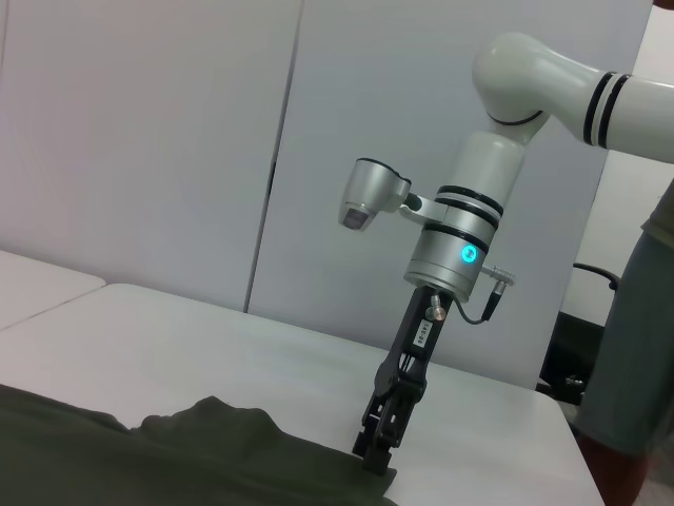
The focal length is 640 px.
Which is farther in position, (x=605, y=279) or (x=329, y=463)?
(x=605, y=279)

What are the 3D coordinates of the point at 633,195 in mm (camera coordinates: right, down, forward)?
(977, -198, 2085)

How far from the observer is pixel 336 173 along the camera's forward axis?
0.802 m

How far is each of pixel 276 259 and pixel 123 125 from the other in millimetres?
261

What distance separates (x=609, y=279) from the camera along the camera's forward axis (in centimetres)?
214.3

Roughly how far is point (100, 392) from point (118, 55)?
45.8 centimetres

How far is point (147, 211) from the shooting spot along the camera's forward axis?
847mm

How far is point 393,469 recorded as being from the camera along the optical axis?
52.5cm

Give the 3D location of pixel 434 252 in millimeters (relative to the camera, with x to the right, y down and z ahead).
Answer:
(80, -3, 493)

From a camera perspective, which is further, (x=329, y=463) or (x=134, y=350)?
(x=134, y=350)

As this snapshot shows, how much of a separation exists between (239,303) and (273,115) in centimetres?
24.8

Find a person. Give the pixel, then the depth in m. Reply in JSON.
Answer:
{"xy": [632, 349], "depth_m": 1.117}

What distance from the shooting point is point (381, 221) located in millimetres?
806

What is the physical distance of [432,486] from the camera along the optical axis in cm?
52.3

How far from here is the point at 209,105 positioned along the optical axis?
31.89 inches

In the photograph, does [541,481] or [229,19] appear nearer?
[541,481]

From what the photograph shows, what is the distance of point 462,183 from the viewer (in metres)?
0.507

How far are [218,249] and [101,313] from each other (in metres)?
0.173
